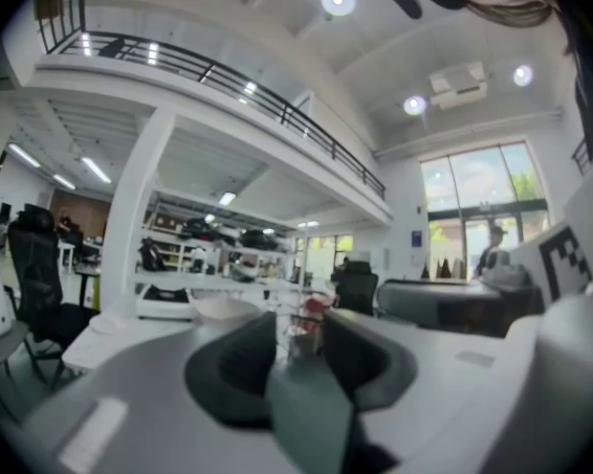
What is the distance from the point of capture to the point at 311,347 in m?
1.790

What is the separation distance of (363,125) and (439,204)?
10.358 ft

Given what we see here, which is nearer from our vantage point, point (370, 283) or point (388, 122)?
point (370, 283)

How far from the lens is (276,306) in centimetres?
218.9

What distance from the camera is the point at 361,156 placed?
409.3cm

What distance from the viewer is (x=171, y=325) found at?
1.628 feet

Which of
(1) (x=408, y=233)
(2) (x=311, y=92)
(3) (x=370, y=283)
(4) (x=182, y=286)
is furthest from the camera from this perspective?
(1) (x=408, y=233)

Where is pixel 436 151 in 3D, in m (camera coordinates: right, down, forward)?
(4.237, -2.605, 3.450)

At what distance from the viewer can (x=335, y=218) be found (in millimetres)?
5073

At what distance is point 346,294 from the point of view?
72.10 inches

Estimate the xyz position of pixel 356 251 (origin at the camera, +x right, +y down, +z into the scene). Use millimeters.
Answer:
(1838, 454, 4622)

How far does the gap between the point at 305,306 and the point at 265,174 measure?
207.7 centimetres

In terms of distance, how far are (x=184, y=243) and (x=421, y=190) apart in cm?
539.5

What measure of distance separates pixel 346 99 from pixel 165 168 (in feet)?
15.734

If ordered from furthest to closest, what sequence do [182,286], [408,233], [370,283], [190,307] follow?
[408,233] → [370,283] → [182,286] → [190,307]

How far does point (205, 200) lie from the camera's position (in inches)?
56.20

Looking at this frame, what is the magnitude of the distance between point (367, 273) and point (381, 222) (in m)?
2.671

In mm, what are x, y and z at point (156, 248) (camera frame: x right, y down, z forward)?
(-1598, 137, 1465)

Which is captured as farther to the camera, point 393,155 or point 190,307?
point 393,155

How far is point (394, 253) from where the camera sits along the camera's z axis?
401.0 centimetres

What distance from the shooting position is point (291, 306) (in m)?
2.222

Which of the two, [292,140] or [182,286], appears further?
[292,140]

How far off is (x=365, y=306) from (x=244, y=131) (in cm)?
250.7
